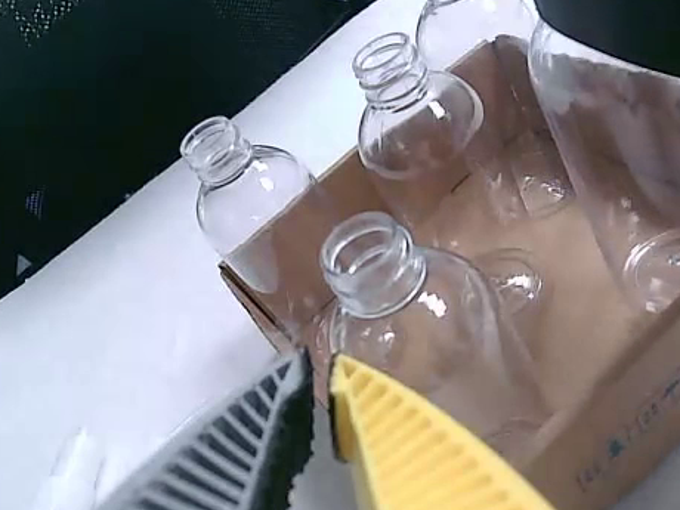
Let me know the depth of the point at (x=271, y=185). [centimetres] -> roughly 23.9 cm
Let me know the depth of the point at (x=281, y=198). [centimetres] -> roughly 24.2 cm
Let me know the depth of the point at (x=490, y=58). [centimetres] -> roughly 25.8 cm
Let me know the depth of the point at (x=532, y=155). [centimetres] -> roughly 30.1 cm
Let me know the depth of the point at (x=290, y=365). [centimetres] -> roughly 13.0 cm
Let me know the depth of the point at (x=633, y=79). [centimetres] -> roughly 15.2 cm
